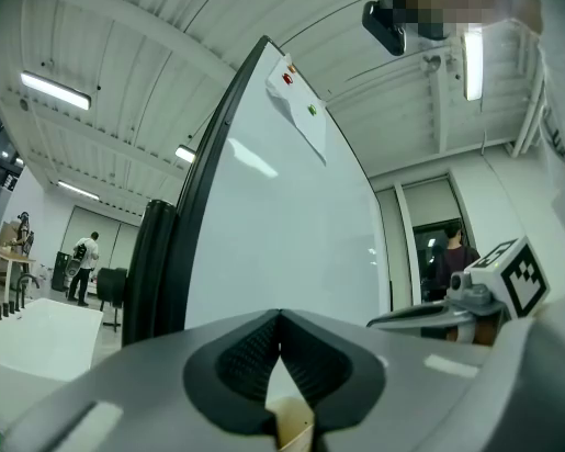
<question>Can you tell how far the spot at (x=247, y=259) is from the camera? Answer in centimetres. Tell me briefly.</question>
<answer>14.7 cm from the camera.</answer>
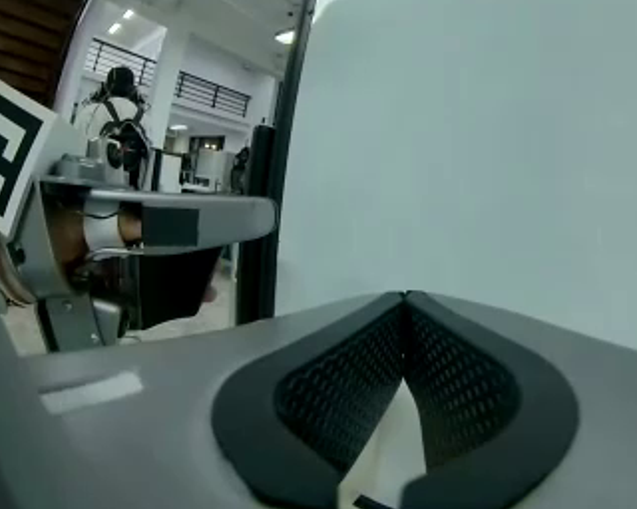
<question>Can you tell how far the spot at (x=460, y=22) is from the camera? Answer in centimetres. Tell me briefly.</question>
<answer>13.7 cm from the camera.</answer>
